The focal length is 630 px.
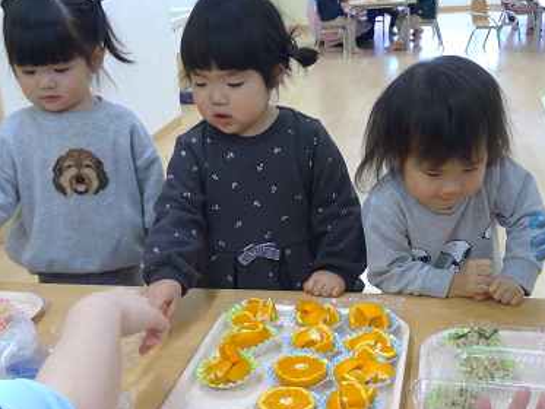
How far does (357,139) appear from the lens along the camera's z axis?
4683 mm

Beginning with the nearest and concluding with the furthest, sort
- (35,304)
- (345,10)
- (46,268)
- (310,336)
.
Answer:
(310,336) < (35,304) < (46,268) < (345,10)

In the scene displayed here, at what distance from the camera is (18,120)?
5.29 feet

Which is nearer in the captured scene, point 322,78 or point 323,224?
point 323,224

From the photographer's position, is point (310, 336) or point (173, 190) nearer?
point (310, 336)

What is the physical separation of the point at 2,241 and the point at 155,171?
6.57ft

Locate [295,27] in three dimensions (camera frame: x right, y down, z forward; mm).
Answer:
(52, -393, 1410)

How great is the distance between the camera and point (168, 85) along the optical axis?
5.04 metres

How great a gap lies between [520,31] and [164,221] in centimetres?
936

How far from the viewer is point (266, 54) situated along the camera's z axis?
1.32m

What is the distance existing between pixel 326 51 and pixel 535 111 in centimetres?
400

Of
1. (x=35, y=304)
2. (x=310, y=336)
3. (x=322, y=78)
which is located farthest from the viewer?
(x=322, y=78)

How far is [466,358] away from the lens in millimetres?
928

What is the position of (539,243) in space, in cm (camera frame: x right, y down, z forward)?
(48, 7, 113)

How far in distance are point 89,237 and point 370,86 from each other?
5.25 m

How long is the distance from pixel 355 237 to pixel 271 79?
0.39 m

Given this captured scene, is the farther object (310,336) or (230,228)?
(230,228)

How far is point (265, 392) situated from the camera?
95 cm

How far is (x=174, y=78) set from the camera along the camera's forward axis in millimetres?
5155

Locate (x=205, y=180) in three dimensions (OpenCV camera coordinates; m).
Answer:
(-0.15, -0.05, 1.43)

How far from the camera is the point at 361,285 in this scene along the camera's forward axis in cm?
153

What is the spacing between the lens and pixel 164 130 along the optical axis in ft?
16.2

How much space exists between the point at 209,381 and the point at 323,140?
67cm
